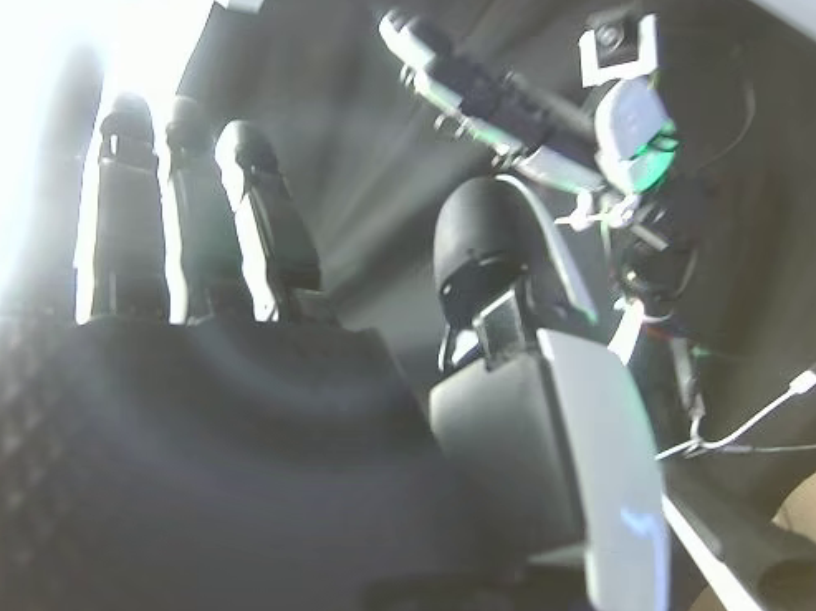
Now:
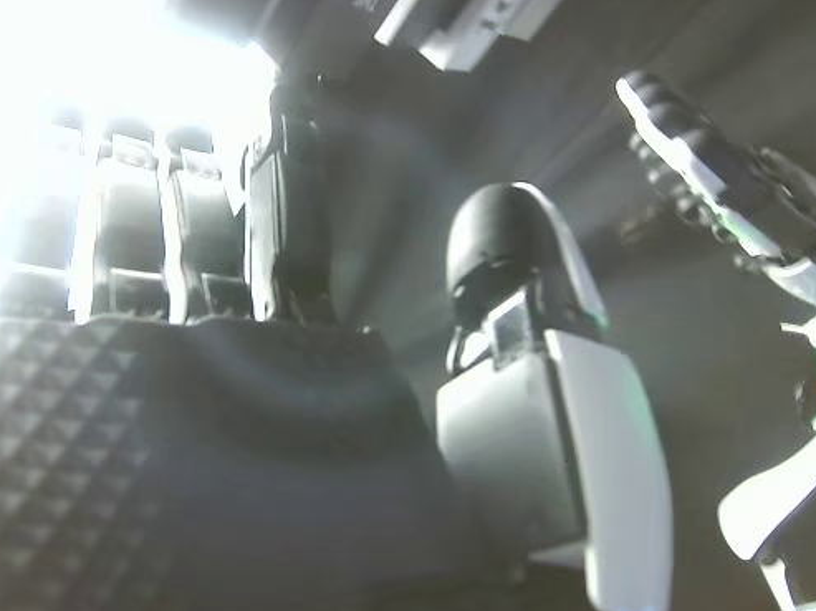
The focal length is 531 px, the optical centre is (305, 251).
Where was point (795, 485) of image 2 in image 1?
[625, 354]
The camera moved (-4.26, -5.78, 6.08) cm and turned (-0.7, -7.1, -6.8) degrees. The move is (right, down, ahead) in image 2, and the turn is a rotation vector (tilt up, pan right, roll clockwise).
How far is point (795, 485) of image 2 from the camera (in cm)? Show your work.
Match in image 1: (625, 354)
Lens distortion: too large to triangulate
Estimated depth ≈ 40.5 cm
